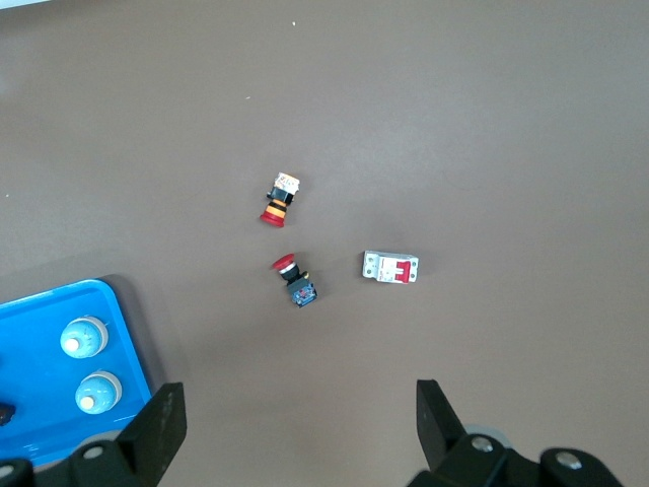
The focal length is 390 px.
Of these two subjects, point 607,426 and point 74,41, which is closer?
point 74,41

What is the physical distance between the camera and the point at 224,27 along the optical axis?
0.580 m

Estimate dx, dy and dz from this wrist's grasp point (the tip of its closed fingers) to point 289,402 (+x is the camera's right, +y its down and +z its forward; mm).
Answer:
(-50, 198, 479)

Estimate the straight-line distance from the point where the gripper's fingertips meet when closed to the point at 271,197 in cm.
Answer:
44.7

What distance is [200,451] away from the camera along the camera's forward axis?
0.653m

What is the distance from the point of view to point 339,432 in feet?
2.131

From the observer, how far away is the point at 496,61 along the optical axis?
1.922ft

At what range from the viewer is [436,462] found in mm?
121

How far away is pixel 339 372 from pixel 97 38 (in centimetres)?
63.5

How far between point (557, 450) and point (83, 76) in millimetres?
717

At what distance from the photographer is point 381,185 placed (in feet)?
1.991

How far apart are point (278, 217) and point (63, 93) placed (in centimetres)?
37.8

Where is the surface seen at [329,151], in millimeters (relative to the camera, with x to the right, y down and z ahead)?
(3, -143, 601)

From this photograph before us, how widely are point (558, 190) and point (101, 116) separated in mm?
712

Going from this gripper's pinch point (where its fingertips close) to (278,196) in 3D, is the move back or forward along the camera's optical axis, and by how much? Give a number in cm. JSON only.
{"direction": "forward", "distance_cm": 41.8}

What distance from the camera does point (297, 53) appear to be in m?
0.585

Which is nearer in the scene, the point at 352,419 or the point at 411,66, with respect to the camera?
the point at 411,66

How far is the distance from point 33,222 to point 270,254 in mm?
374

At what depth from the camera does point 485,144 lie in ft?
1.968

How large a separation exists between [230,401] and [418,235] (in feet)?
1.333

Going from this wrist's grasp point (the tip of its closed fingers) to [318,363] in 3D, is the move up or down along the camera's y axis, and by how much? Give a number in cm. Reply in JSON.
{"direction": "down", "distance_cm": 13.3}

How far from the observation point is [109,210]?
60.9cm

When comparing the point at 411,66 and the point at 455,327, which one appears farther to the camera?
the point at 455,327

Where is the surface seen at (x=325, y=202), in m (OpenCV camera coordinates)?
(-0.003, -0.066, 0.610)

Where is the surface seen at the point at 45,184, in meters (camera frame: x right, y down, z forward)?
(-0.438, -0.095, 0.604)
